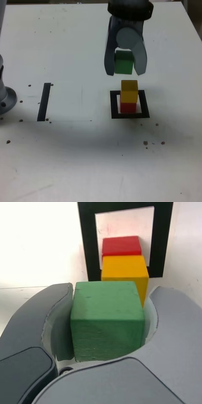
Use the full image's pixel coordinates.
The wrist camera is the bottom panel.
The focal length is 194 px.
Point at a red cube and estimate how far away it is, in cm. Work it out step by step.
Position in the image: (121, 246)
Endpoints: (102, 246), (140, 245)
Span in the image = √((140 − 102)² + (246 − 245)²) = 38 px
Real span ≈ 3.9 cm
Depth = focal length × real span ÷ span in the image = 194 × 3.9 ÷ 38 = 19.9 cm
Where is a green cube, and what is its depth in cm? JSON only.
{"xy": [107, 320], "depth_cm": 9.9}
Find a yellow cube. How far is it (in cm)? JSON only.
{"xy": [125, 268], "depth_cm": 17.4}
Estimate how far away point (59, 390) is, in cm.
5.6
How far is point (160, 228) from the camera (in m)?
0.21
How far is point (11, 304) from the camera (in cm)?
31.9
